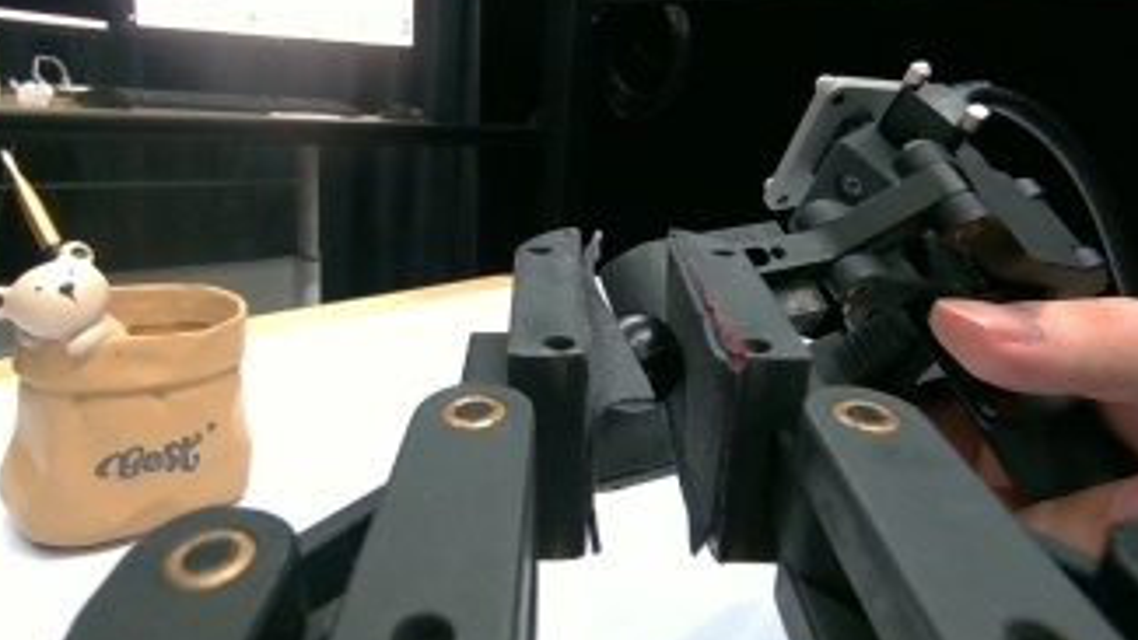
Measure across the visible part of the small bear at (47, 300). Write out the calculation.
Physical size ~ 3.2 cm
Endpoints: (30, 269), (78, 358)
Size in the image = sqrt((78 - 30)**2 + (358 - 269)**2) = 101 px
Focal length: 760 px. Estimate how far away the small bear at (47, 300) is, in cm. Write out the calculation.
Depth = focal length * physical size / size in the image = 760 * 3.2 / 101 = 24.1 cm
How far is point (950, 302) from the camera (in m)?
0.162
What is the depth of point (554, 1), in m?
1.587
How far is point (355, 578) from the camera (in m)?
0.052
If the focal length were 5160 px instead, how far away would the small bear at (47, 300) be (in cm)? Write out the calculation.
Depth = focal length * physical size / size in the image = 5160 * 3.2 / 101 = 163.5 cm
